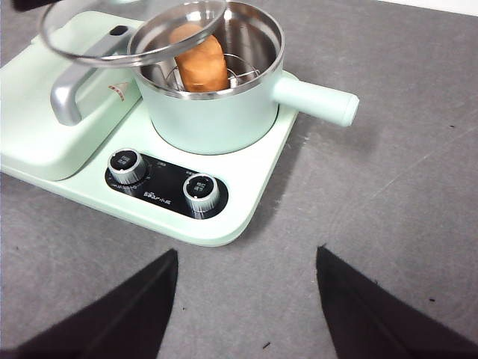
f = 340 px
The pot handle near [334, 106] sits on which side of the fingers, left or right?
right
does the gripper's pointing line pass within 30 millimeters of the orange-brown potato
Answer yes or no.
no
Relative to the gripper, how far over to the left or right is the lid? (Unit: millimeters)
left 80 millimeters
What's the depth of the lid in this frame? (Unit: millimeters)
370 millimeters
